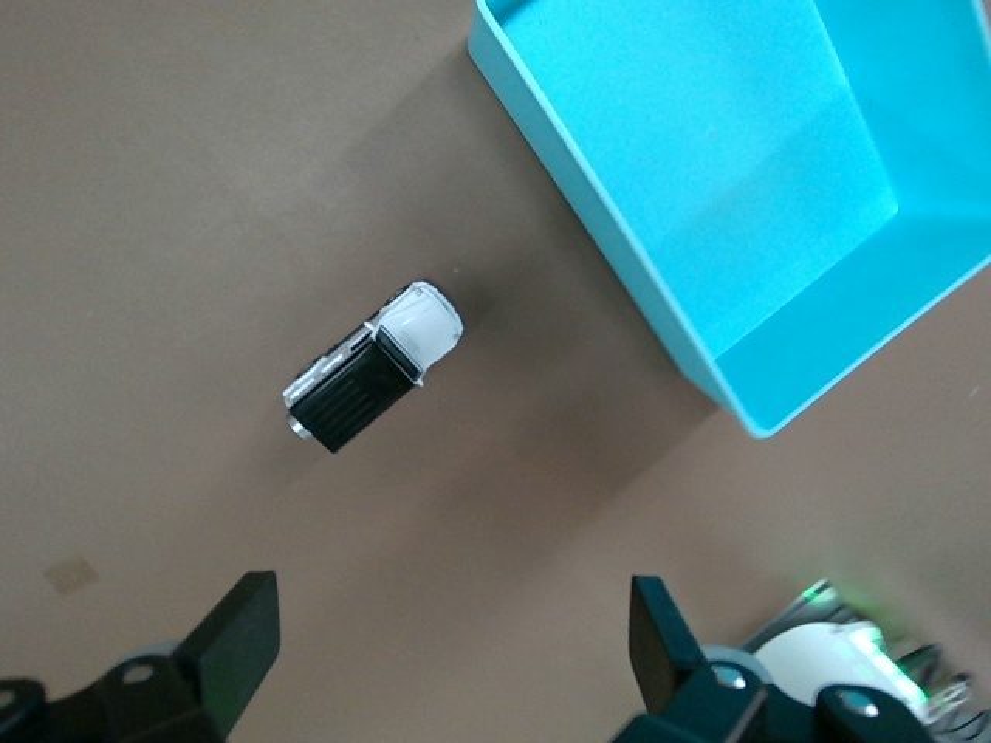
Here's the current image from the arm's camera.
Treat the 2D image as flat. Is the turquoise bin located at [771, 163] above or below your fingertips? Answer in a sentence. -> The turquoise bin located at [771, 163] appears above the fingertips in the 2D image.
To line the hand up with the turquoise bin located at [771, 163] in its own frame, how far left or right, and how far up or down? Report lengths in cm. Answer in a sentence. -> The in-plane displacement from the gripper axis to the turquoise bin located at [771, 163] amounts to 21.7 cm to the right and 18.3 cm up.
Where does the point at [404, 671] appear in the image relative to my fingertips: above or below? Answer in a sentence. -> The point at [404, 671] appears below the fingertips in the image.
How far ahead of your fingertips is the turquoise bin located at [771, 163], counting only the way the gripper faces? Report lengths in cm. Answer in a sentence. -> Along where the gripper points, the separation between its tips and the turquoise bin located at [771, 163] is 30.2 cm.
